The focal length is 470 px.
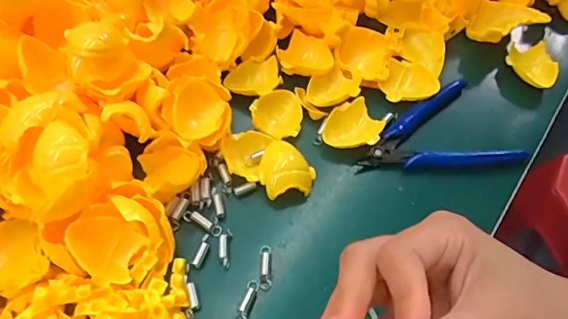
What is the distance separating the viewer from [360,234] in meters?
0.32

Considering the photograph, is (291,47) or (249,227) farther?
(291,47)

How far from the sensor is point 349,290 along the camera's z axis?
7.48 inches

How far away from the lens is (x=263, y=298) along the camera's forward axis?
0.30 metres

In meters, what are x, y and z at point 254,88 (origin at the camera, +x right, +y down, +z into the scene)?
(-0.023, -0.055, 0.365)

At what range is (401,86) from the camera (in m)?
0.37

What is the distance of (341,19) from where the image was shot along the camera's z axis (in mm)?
381

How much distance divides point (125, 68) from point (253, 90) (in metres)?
0.10

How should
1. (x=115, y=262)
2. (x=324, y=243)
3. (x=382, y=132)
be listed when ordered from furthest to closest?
(x=382, y=132)
(x=324, y=243)
(x=115, y=262)

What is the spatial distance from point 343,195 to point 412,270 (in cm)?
14.5

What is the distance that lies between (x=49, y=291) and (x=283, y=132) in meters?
0.18

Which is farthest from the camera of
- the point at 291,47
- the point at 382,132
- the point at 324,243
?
the point at 291,47

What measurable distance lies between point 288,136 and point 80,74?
14.6 cm

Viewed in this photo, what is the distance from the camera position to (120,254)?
28.1cm

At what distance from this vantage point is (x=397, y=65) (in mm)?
382

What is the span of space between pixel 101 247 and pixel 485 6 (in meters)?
0.37

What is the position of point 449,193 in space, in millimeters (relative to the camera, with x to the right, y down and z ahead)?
(119, 24, 337)

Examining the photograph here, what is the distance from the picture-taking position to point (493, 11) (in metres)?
0.41

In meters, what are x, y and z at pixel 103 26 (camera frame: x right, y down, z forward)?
(-0.121, -0.089, 0.314)

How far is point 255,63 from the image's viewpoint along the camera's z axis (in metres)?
0.38

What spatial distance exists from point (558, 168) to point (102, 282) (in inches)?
24.36

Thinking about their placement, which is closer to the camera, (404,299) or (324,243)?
(404,299)

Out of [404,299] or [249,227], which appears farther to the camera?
[249,227]
